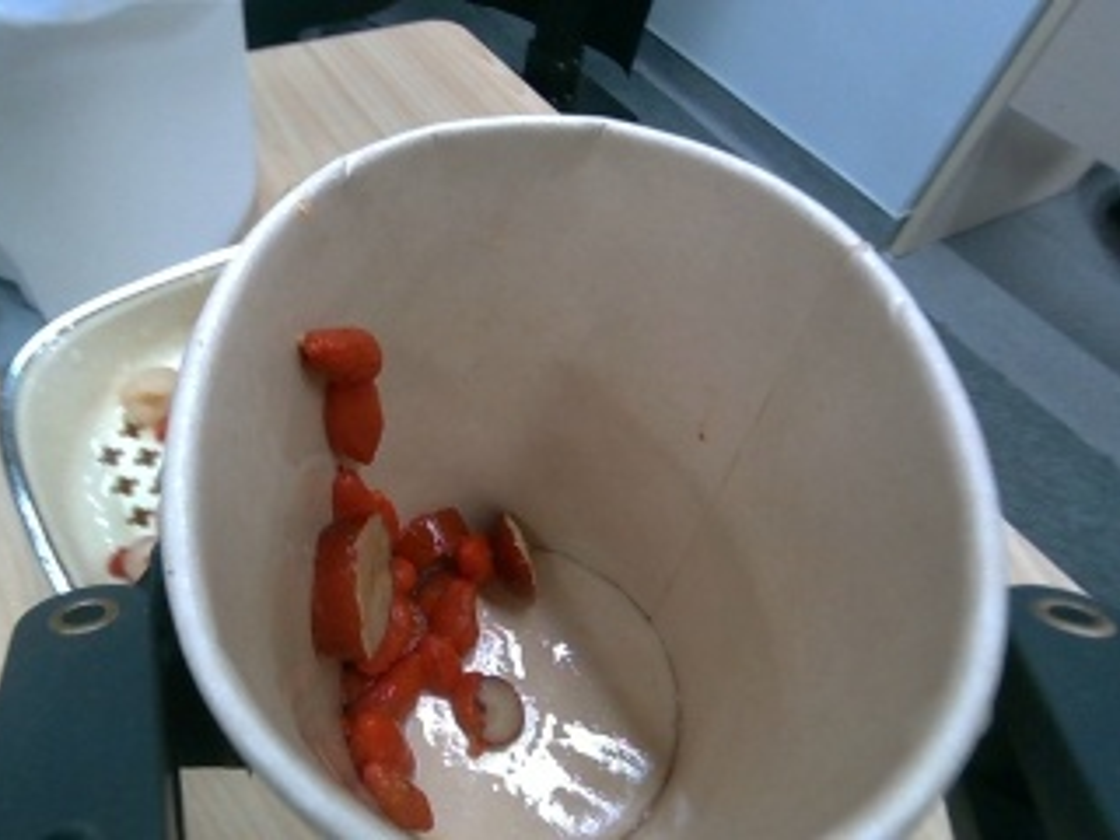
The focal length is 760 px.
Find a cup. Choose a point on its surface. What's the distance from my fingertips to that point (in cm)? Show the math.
Where the fingertips would meet: at (523, 463), depth ≈ 11.2 cm
Cup: at (701, 351), depth ≈ 10.8 cm
Forward = object depth − fingertip depth = 10.8 − 11.2 = -0.4 cm
Right of the fingertips ≈ 2.5 cm
Down from the fingertips ≈ -1.6 cm
Total distance = √(forward² + right² + down²) = √((-0.4)² + 2.5² + (-1.6)²) = 3.0 cm
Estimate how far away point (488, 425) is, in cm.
14.8
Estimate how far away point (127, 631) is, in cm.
6.7
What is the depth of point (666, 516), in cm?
14.0
